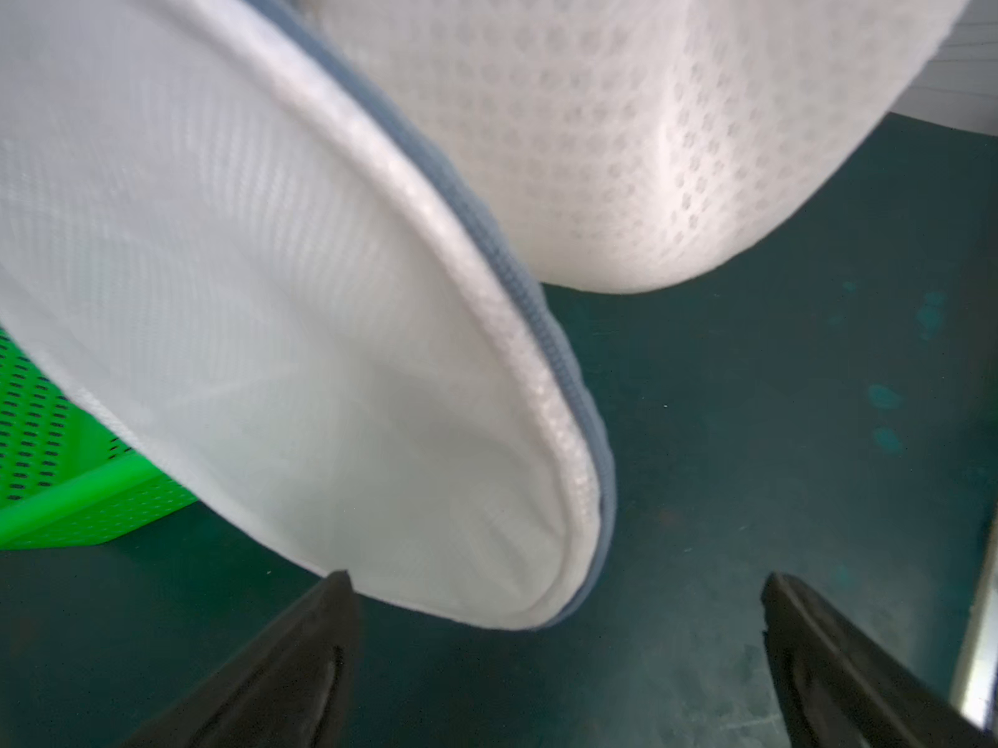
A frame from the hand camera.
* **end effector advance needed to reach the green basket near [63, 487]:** 0.08m.
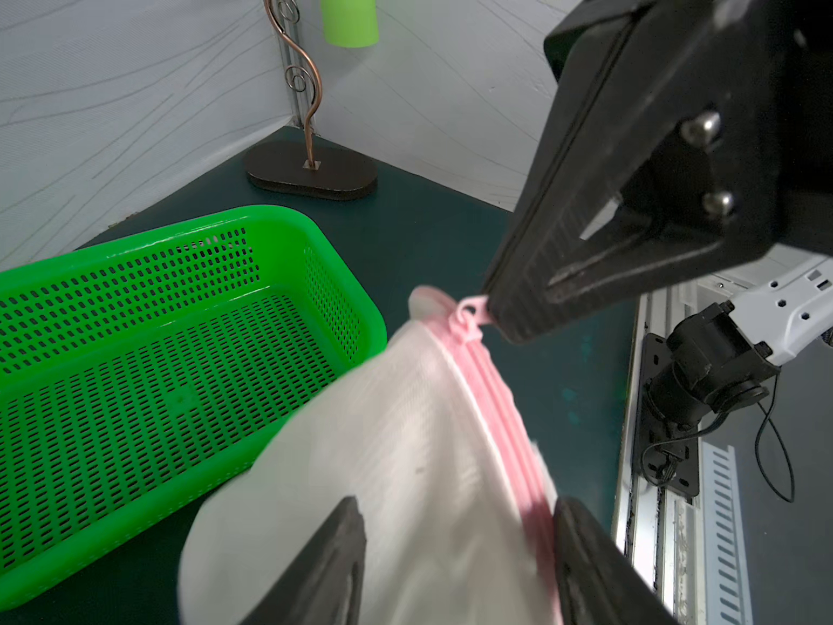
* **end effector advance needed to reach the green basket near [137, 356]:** 0.26m.
